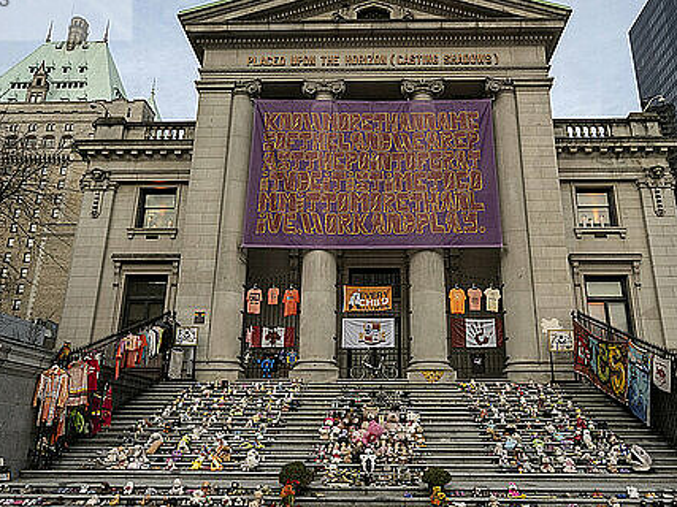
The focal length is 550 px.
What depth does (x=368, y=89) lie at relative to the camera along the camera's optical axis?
27.8m

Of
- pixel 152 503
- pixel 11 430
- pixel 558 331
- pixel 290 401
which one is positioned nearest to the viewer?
pixel 152 503

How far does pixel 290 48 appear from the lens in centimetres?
2821

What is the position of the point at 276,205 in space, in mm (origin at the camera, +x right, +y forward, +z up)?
(-2767, 25058, 2190)

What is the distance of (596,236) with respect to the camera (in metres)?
27.1

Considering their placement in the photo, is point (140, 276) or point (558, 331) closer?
point (558, 331)

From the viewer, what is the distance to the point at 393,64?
2734 centimetres

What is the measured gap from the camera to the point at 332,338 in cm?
2356

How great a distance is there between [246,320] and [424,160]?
11.2 meters

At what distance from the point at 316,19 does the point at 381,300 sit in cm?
1471

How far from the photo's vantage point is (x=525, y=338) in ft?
74.5

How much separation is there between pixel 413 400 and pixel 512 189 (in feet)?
37.3

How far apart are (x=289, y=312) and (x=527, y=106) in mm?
14966

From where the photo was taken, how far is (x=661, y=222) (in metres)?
27.0

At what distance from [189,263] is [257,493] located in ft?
47.7

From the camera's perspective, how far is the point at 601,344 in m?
19.1

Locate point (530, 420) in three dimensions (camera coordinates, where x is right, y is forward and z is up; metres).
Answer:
(6.05, 17.22, -5.26)

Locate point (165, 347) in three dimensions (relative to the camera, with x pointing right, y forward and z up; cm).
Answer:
(-697, 2290, -380)

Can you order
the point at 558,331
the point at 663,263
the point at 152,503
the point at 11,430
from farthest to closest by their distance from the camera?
the point at 663,263, the point at 558,331, the point at 11,430, the point at 152,503

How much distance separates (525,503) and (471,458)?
11.3 ft

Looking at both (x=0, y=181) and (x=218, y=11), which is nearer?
(x=0, y=181)

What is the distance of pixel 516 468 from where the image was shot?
562 inches
